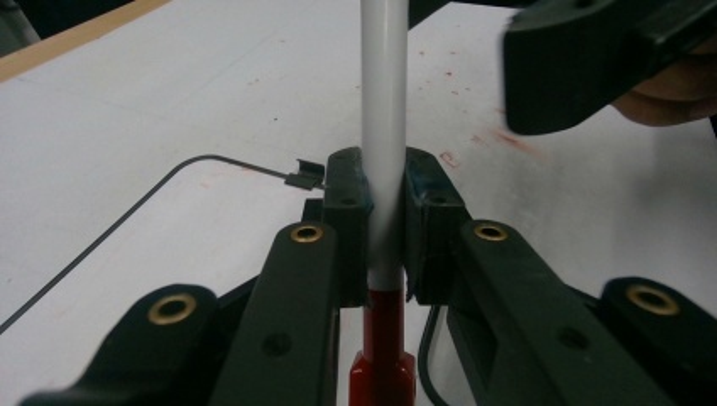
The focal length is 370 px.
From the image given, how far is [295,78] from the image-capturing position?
0.288m

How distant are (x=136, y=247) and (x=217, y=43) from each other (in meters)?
0.234

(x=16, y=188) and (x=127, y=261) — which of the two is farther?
(x=16, y=188)

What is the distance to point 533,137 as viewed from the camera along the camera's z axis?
0.233 m

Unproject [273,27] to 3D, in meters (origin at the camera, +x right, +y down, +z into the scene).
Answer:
(-0.084, -0.172, 0.358)

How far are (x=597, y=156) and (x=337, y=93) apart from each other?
0.176m

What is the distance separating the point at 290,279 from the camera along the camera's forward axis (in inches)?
2.25

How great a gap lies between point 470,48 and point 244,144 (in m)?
0.215

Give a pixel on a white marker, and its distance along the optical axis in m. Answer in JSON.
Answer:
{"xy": [383, 127], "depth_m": 0.075}

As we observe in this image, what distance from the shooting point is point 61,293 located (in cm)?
15.8

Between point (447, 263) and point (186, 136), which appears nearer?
point (447, 263)

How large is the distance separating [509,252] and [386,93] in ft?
0.125

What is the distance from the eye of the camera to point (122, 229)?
0.181 m

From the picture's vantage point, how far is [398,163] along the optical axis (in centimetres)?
7.8

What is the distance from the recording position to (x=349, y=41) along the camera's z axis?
0.333 m

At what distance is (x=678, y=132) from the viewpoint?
235 millimetres

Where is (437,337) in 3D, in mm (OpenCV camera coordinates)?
(31, 53, 144)

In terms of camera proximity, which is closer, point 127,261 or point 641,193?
point 127,261
